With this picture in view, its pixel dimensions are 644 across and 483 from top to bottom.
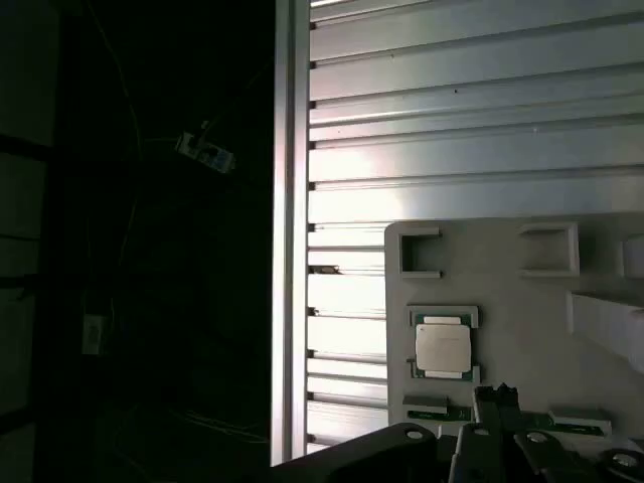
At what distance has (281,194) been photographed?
0.36 metres

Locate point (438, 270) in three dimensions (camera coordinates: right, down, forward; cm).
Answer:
(9.7, 1.7, 32.7)

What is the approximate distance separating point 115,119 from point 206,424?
4.044ft

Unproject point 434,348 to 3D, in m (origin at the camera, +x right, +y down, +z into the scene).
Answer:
(0.089, 0.078, 0.311)

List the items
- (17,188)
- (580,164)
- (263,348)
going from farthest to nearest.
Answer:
(17,188) → (263,348) → (580,164)

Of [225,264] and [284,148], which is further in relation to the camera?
[225,264]

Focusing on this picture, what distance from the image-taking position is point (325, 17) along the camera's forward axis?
0.38 meters

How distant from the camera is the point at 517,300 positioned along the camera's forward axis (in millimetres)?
306

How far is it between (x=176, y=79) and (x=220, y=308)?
0.87 metres

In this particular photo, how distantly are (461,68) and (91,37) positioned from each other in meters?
1.90

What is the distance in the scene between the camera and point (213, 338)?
136.5 centimetres

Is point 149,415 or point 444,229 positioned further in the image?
point 149,415

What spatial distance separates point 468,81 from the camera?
1.079 feet

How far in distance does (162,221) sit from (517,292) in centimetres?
139.3

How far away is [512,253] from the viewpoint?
12.16 inches

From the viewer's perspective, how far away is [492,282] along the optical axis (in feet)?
1.02

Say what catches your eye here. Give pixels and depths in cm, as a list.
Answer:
- cpu [444, 348]: 30.9 cm

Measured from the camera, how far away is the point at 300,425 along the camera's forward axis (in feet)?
1.18
